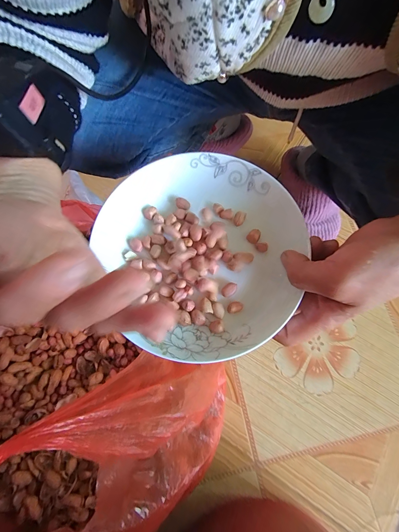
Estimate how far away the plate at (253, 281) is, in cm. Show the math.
Opposite edges: (90, 246), (310, 246)
Actual span ≈ 19.5 cm
Span in the image = 310 - 90 = 220 px
Focal length ≈ 250 px
Depth = focal length · actual span / span in the image = 250 · 19.5 / 220 = 22.2 cm
